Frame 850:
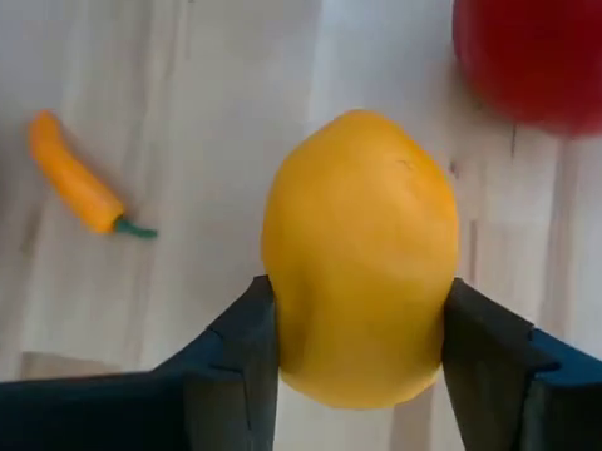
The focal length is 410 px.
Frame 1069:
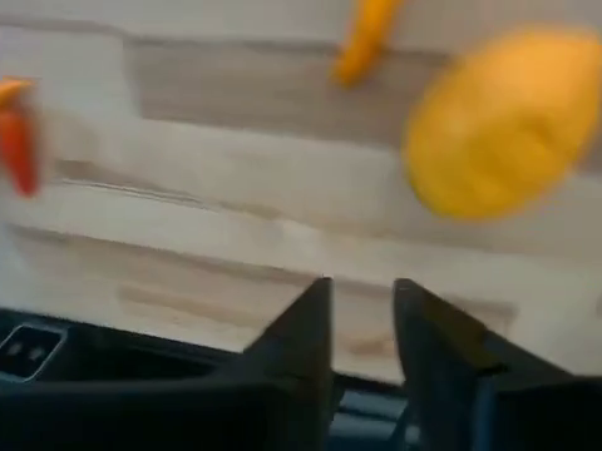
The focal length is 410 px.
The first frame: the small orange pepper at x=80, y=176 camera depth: 14.3 cm
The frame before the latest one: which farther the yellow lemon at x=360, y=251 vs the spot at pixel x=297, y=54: The spot at pixel x=297, y=54
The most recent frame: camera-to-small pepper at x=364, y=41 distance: 15.6 cm
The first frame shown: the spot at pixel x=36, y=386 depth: 3.7 cm
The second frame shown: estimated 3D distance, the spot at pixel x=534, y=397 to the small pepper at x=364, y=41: 14.4 cm
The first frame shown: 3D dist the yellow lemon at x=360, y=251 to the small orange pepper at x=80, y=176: 10.6 cm
